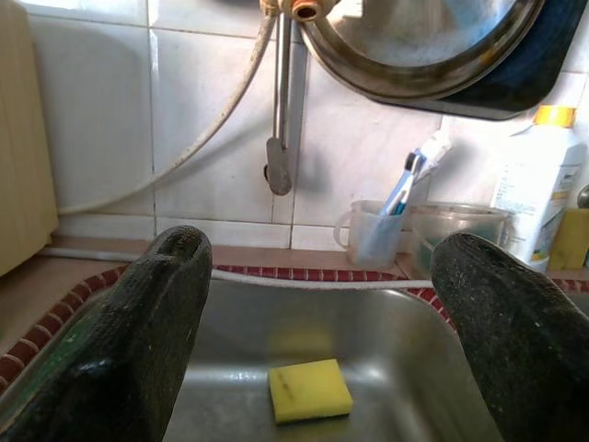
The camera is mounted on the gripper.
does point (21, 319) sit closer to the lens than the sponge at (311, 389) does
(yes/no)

Yes

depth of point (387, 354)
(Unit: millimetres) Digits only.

482

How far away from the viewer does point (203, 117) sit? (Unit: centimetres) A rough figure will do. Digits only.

47

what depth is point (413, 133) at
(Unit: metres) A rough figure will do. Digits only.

0.50

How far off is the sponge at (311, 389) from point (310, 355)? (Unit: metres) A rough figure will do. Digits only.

0.05

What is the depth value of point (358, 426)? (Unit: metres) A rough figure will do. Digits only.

0.44

